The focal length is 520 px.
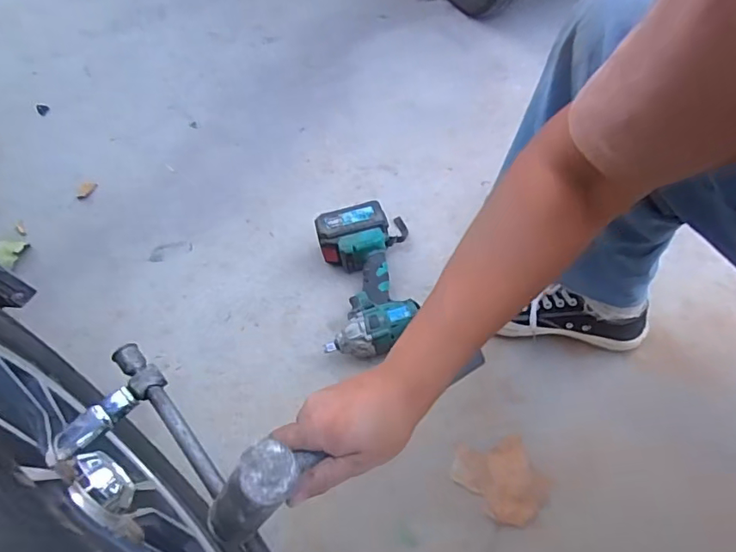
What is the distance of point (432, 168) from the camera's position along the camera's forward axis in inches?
40.05

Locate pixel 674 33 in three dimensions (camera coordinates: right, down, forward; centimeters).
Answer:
(14.2, -11.2, 24.3)

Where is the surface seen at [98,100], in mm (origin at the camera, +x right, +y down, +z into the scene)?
(-670, -437, 1301)

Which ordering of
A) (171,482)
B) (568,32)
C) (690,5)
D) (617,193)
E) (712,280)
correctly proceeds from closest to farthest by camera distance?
(690,5) < (617,193) < (568,32) < (171,482) < (712,280)

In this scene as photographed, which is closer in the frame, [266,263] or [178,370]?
[178,370]

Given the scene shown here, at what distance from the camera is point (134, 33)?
4.897 feet

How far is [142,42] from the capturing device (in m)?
1.47

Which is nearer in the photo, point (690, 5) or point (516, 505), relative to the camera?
point (690, 5)

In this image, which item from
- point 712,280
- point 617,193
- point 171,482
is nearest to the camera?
point 617,193

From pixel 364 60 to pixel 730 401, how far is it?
1.03 metres

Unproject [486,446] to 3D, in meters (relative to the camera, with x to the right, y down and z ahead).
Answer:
(0.150, 0.217, 0.664)

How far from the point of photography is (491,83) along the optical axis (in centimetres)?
115.3

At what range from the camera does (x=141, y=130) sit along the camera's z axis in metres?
1.27

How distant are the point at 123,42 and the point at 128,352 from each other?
1.30 meters

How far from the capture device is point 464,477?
0.65m

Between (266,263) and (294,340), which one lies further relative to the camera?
(266,263)

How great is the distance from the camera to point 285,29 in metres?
1.42

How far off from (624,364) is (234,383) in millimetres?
557

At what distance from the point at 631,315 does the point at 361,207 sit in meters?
0.43

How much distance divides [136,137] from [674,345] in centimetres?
119.5

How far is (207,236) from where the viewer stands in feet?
3.17

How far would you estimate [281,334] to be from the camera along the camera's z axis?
32.11 inches

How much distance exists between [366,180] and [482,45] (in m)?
0.50
